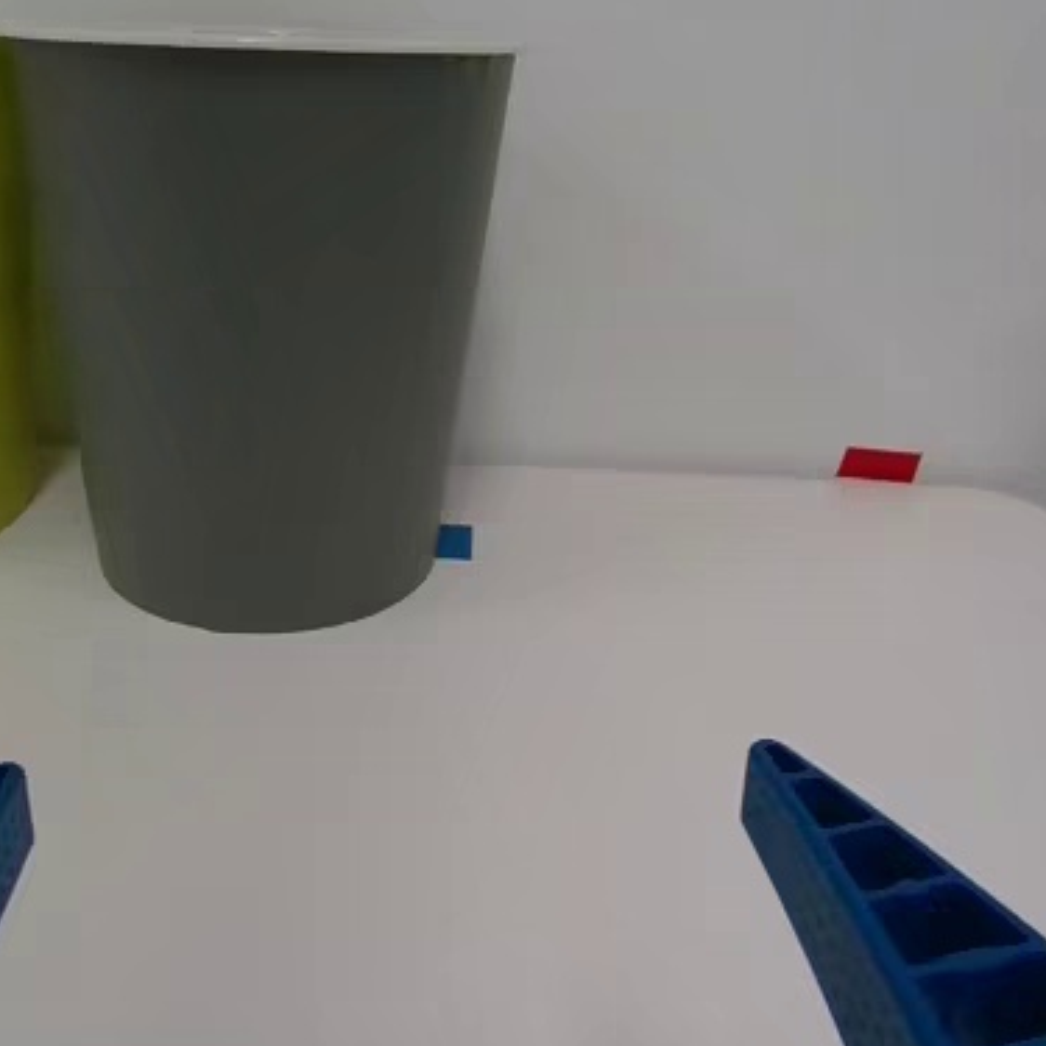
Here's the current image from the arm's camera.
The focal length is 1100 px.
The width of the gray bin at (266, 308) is sixteen centimetres.
